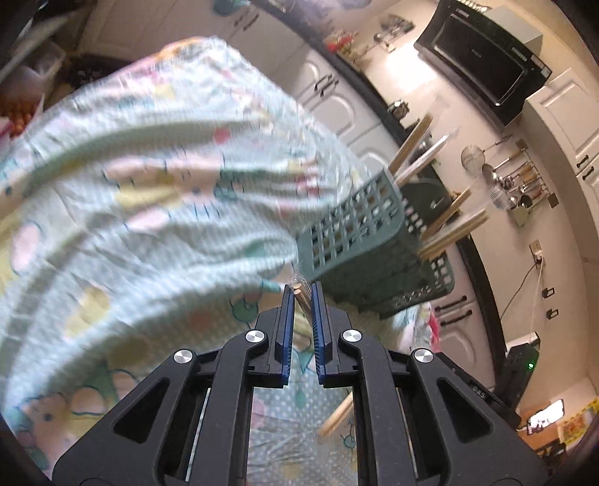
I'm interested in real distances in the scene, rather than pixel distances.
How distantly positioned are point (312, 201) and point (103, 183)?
248 millimetres

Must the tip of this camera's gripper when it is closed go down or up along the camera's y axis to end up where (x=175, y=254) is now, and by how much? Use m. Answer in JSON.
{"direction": "up", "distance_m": 0.023}

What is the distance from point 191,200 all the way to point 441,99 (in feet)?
5.25

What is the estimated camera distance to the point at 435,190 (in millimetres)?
216

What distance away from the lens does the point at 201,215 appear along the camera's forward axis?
17.5 cm

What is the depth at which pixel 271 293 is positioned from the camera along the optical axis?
18.4 centimetres

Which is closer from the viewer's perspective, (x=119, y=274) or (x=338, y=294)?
(x=119, y=274)

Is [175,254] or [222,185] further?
[222,185]

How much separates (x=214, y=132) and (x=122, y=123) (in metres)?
0.11

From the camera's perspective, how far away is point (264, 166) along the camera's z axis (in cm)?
26.0

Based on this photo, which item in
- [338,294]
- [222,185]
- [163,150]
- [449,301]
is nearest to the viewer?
[163,150]

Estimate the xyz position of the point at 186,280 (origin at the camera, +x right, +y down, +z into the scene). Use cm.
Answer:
(-6.7, 2.5, 12.5)

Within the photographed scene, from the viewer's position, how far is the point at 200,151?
0.20 m

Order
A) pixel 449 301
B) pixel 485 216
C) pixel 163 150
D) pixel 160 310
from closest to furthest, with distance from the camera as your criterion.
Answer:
pixel 160 310
pixel 485 216
pixel 163 150
pixel 449 301

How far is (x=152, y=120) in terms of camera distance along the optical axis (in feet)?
0.53

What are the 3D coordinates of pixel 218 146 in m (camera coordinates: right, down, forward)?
(-0.087, -0.099, 0.224)

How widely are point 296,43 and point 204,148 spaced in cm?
138.2

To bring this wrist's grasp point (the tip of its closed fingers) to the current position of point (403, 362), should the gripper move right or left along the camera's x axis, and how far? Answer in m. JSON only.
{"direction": "right", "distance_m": 0.037}

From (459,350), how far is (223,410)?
3.005 feet

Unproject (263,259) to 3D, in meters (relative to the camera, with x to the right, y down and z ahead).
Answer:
(-0.030, 0.018, 0.195)

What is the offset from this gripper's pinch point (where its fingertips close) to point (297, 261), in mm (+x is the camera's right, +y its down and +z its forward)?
(-1, -12, 102)

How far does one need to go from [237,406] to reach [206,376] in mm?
20

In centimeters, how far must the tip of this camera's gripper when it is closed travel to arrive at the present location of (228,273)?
5.1

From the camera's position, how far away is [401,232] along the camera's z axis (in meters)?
0.16

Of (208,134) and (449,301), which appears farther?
(449,301)

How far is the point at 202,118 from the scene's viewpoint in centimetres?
21.2

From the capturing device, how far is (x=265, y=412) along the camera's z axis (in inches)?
5.04
